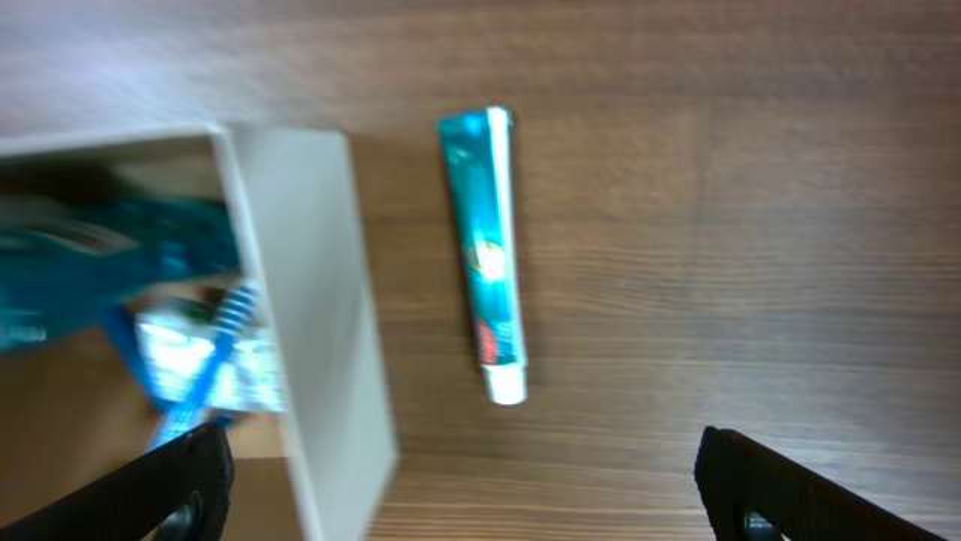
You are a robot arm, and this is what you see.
Please tell me how far I should go up or down in the gripper frame to center on the tube at (475,132). I need it in millimetres.
Answer:
up 33
would 100 millimeters of forward travel leave the gripper short of the tube at (475,132)
Write 1 for yes and 0 for no.
Answer:
1
